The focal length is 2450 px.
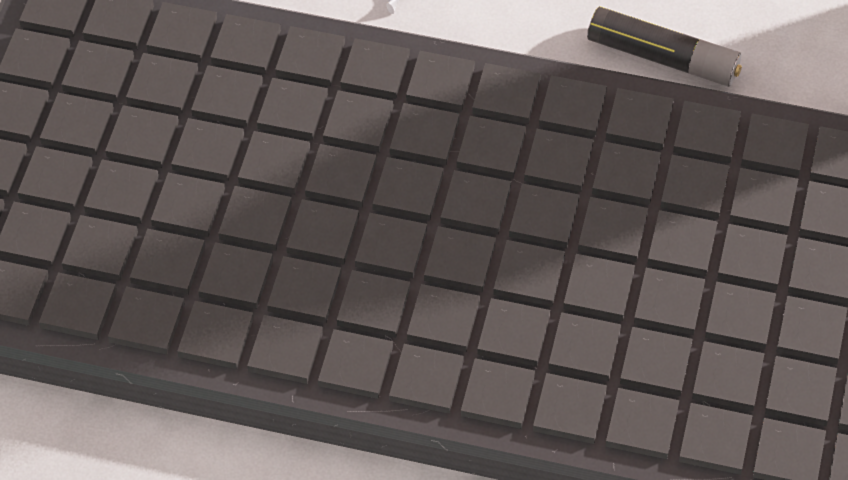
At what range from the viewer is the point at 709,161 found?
67.4 centimetres

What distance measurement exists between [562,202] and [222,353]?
0.102 m

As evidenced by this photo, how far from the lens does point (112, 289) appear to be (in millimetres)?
649

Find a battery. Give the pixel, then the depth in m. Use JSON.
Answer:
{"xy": [664, 46], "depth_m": 0.702}

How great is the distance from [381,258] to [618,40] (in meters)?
0.106

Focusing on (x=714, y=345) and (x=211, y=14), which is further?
(x=211, y=14)

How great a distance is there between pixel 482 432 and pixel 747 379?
0.070 metres

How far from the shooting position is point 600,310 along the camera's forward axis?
644 millimetres

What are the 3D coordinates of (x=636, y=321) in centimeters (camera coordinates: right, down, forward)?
(5.6, 2.1, 64.4)

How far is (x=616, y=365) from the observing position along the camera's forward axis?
63.8cm

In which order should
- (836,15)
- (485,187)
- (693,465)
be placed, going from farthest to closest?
(836,15)
(485,187)
(693,465)

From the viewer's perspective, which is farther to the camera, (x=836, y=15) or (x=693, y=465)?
(x=836, y=15)

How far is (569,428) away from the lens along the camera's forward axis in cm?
62.5

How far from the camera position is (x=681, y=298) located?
646mm

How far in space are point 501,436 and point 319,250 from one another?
7.3 centimetres

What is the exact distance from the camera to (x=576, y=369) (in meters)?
0.635

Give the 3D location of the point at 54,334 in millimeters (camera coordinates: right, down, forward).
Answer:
(-97, 25, 645)

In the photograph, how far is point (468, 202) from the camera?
0.663 m
